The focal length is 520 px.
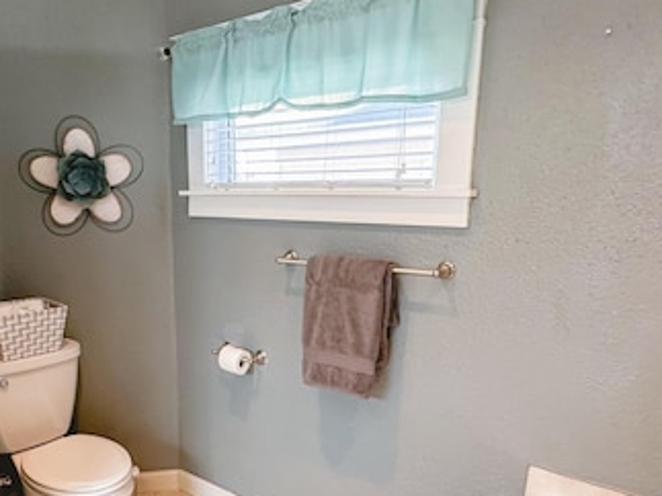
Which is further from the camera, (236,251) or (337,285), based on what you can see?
(236,251)

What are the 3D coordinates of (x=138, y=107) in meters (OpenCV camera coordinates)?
(-0.78, -0.55, 2.09)

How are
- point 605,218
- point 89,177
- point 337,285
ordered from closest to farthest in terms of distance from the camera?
point 605,218 < point 337,285 < point 89,177

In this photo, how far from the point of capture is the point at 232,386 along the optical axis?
207 cm

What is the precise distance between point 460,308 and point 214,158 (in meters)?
1.10

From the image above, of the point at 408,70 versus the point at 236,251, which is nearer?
the point at 408,70

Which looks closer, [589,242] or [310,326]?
[589,242]

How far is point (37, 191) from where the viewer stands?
1.94m

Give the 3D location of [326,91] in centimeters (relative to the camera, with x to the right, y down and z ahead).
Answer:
(-3, -46, 167)

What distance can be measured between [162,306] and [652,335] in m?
1.76

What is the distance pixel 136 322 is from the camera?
2161 mm

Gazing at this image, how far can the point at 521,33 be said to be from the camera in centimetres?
142

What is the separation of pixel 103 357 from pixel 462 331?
1.49m

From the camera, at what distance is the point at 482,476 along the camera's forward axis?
1516mm

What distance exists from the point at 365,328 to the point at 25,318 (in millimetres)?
1212

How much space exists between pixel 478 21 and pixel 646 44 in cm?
38

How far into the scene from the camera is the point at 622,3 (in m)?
1.30

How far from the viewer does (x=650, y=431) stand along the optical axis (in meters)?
1.28

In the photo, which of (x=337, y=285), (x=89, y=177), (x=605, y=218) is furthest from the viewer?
(x=89, y=177)

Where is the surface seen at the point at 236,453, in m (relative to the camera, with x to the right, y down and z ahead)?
(-0.41, 0.89, 2.09)

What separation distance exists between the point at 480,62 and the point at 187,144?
1134mm

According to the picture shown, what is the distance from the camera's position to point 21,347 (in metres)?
1.74

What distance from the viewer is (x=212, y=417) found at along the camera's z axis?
216 centimetres
